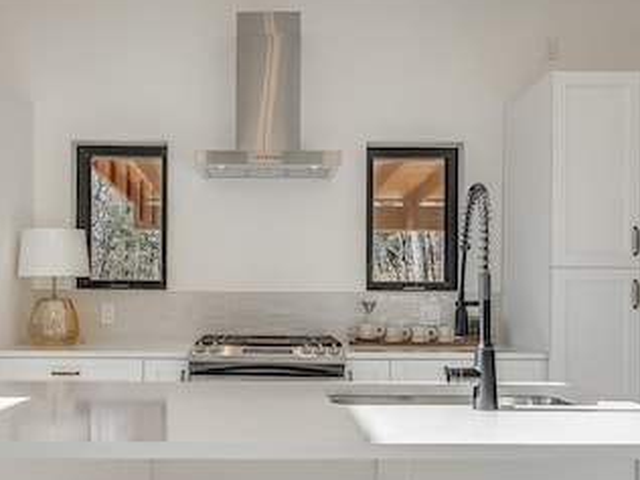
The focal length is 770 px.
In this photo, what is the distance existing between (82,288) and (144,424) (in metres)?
2.92

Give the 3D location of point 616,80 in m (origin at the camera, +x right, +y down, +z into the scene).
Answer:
(1.38, -0.74, 3.79)

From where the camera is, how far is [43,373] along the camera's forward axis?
3539 mm

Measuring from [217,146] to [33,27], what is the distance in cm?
124

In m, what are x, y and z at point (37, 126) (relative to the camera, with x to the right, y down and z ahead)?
(-1.60, -0.64, 4.28)

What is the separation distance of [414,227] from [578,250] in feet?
3.25

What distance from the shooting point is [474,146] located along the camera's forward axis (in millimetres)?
4488

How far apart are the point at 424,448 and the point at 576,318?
100 inches

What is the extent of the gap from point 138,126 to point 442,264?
1895 mm

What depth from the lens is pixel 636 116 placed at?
3800 mm

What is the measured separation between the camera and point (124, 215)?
170 inches

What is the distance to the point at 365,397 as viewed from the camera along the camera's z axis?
7.12 feet

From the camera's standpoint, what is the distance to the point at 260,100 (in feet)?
13.6

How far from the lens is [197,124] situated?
4372 millimetres

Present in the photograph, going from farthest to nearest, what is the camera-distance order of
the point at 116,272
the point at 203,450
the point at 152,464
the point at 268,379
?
1. the point at 116,272
2. the point at 268,379
3. the point at 152,464
4. the point at 203,450

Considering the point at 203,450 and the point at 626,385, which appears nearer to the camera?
the point at 203,450

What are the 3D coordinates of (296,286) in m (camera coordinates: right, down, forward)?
(-0.14, 0.27, 4.41)

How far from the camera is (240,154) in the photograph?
387 centimetres

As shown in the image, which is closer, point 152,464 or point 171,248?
point 152,464

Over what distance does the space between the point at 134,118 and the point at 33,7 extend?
33.4 inches

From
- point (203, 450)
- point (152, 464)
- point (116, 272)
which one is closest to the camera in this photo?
point (203, 450)

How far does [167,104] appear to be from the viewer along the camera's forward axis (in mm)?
4359

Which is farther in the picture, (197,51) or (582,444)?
(197,51)
